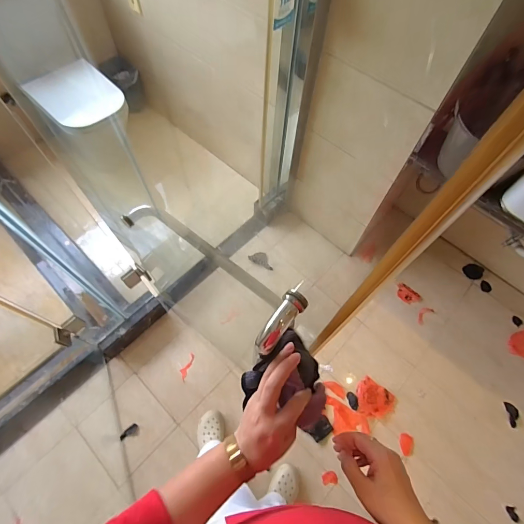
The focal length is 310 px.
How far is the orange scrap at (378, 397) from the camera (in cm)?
133.1
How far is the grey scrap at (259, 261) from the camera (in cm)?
156.1
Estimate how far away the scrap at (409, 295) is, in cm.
159.3
